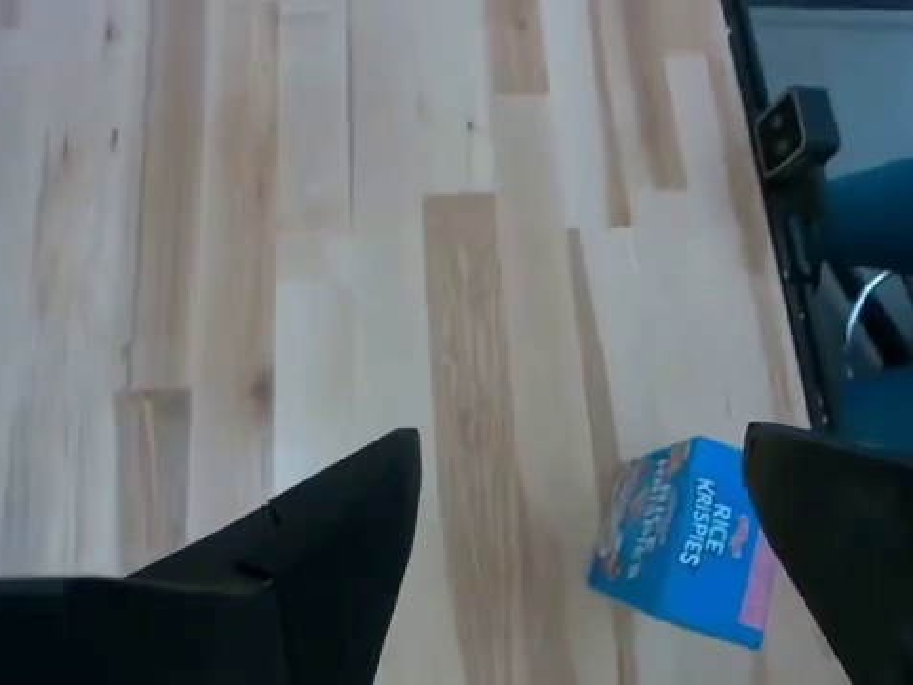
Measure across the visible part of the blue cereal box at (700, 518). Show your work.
True size ≈ 7.1 cm
Edges: (670, 621), (722, 446)
Size in the image = √((722 − 670)² + (621 − 446)²) = 183 px
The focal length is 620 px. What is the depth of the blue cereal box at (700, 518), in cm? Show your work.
Depth = focal length × true size / size in the image = 620 × 7.1 / 183 = 24.1 cm
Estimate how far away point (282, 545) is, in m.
0.064
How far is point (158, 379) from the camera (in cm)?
33.6
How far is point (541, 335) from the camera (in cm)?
38.3
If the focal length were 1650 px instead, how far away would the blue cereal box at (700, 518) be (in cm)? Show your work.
Depth = focal length × true size / size in the image = 1650 × 7.1 / 183 = 64.0 cm
